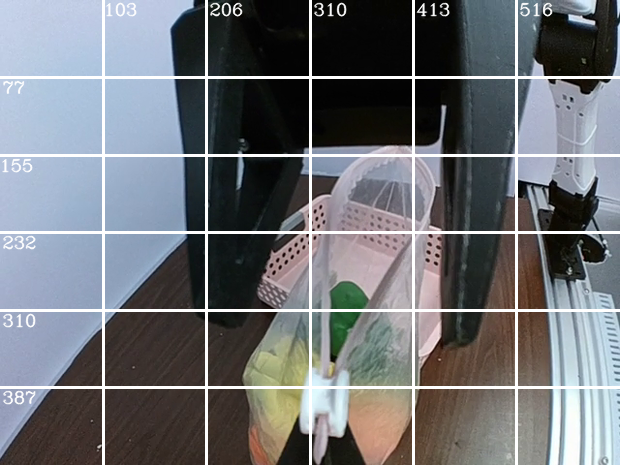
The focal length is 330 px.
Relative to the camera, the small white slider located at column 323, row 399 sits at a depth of 8 cm.
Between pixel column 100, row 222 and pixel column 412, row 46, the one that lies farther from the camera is pixel column 100, row 222.
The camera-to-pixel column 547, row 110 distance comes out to 55 cm.
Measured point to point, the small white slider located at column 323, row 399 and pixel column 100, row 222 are 59 cm apart.
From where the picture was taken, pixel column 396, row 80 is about 9 cm away.
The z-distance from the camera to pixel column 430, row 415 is 32 cm.
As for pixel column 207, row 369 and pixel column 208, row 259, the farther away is pixel column 207, row 369.
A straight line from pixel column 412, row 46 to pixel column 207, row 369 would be 45 cm long.
